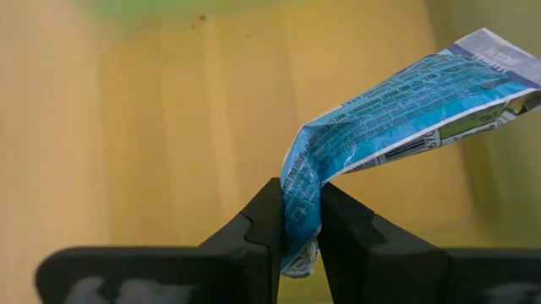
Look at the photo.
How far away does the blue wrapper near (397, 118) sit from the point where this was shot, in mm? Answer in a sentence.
The blue wrapper near (397, 118) has a depth from the camera of 83 mm.
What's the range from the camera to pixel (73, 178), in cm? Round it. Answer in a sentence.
Pixel (73, 178) appears at a camera distance of 19 cm.
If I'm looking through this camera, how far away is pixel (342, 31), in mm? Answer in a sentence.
Looking through the camera, pixel (342, 31) is about 183 mm away.
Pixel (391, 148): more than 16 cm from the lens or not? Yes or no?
No
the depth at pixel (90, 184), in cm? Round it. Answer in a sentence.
From where the picture was taken, pixel (90, 184) is about 19 cm away.
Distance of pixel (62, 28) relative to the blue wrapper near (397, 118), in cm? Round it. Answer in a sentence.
In the real scene, the blue wrapper near (397, 118) and pixel (62, 28) are separated by 24 cm, point to point.
